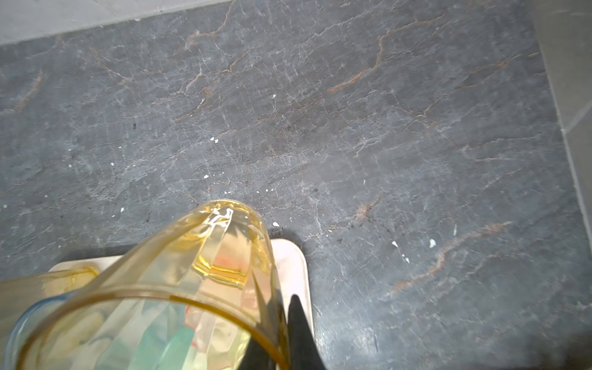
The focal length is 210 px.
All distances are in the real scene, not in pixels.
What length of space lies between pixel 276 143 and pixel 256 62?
0.124 meters

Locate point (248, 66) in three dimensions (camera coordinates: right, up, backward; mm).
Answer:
(-56, 170, -318)

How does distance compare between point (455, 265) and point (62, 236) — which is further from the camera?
point (62, 236)

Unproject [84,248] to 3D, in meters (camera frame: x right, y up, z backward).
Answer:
(-0.304, -0.089, -0.313)

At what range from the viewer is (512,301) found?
260 millimetres

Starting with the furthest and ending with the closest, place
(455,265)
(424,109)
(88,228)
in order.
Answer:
(88,228), (424,109), (455,265)

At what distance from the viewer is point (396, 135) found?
0.290 m

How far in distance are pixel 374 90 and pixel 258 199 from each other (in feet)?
0.729

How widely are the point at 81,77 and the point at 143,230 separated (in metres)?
0.261

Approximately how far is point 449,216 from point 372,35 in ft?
0.859

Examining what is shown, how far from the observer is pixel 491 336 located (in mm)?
258

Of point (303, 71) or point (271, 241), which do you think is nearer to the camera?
point (271, 241)

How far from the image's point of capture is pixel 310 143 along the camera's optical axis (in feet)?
0.982

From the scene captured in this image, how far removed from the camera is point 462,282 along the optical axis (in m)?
0.266

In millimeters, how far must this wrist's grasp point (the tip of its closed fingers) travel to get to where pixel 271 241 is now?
190

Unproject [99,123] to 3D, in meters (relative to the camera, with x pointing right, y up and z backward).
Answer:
(-0.295, 0.092, -0.330)

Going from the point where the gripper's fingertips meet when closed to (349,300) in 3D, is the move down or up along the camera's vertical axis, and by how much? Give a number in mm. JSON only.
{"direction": "down", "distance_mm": 92}

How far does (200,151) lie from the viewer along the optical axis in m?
0.312

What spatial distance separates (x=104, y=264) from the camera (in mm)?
303

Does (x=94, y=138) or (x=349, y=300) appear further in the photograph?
(x=94, y=138)

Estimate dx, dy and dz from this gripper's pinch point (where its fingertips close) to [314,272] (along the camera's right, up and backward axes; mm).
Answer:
(39, -59, -188)

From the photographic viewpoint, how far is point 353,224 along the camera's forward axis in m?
0.284

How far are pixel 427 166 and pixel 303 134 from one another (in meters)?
0.176

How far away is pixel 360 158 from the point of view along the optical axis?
291 mm

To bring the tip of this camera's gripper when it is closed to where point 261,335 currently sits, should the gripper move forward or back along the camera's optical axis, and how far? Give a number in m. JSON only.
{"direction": "back", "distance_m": 0.024}

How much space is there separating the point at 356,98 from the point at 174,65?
28.6 centimetres

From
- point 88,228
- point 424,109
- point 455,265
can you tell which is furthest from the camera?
point 88,228
